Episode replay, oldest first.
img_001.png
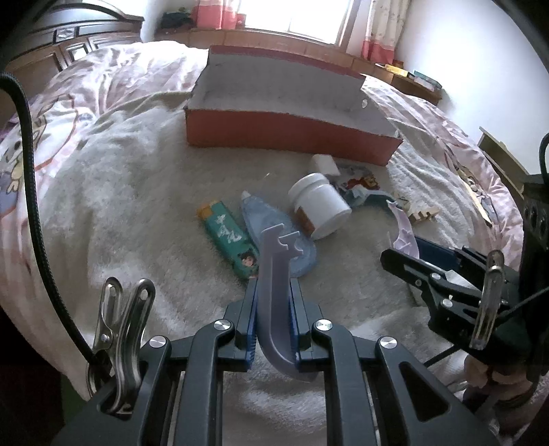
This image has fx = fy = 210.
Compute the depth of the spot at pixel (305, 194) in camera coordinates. 0.164 m
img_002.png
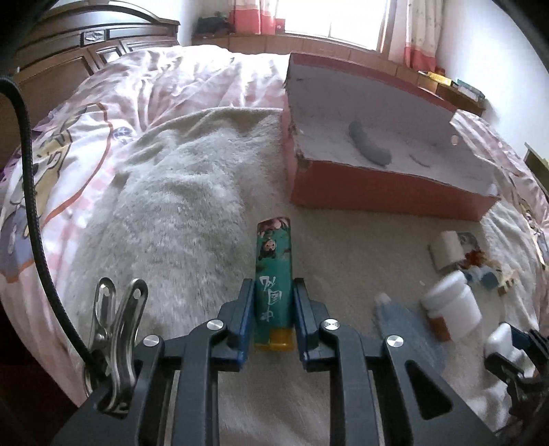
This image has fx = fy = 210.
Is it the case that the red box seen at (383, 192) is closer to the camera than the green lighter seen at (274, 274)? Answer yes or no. no
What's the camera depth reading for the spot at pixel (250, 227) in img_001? 0.165 m
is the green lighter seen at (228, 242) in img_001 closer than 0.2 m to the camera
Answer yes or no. yes
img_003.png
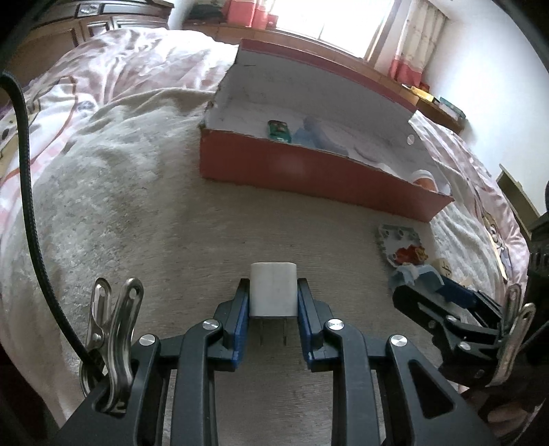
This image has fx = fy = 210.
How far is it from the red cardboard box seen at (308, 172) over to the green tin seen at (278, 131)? 0.078 m
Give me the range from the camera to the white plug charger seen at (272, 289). 0.105 m
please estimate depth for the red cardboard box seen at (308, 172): 0.156 m
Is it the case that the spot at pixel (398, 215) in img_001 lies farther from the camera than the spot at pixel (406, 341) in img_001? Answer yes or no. yes
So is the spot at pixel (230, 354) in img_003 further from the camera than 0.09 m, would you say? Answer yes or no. no
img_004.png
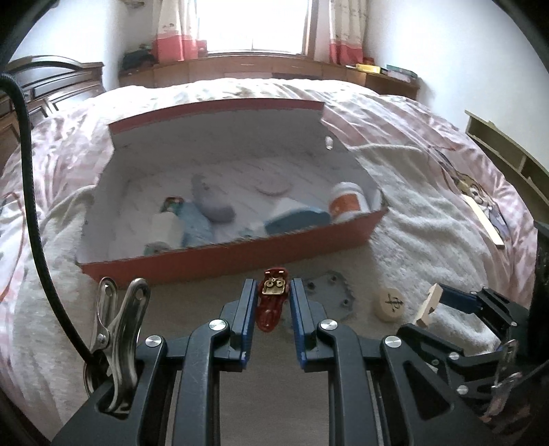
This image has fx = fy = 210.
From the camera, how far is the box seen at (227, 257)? 0.151 m
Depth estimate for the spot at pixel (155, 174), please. 0.248 m
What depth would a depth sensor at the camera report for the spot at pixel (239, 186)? 0.243 m
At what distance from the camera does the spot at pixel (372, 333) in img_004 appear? 0.154 m
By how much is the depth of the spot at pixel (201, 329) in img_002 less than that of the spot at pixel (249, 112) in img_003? 0.157 m
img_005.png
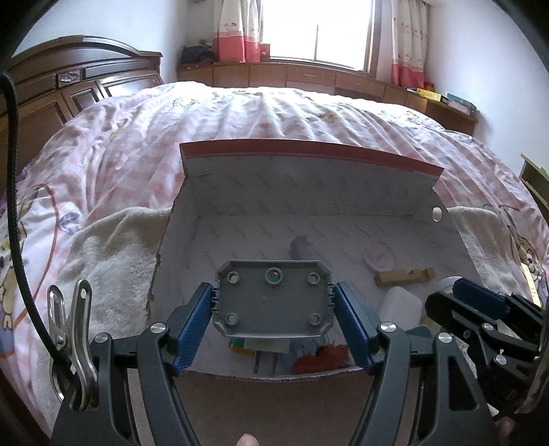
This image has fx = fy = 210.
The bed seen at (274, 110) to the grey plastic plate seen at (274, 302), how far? 0.418 m
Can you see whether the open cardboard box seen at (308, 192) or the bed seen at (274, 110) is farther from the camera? the bed
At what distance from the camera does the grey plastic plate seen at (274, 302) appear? 0.111 m
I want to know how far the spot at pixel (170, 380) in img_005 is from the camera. 0.049 m
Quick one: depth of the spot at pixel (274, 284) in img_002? 0.112 m
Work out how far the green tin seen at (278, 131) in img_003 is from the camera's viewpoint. 0.203 m
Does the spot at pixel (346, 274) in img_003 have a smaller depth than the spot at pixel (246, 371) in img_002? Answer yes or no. no
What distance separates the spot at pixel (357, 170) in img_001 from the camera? 0.246 m
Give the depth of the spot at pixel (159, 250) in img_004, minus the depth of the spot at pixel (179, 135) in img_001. -0.073 m
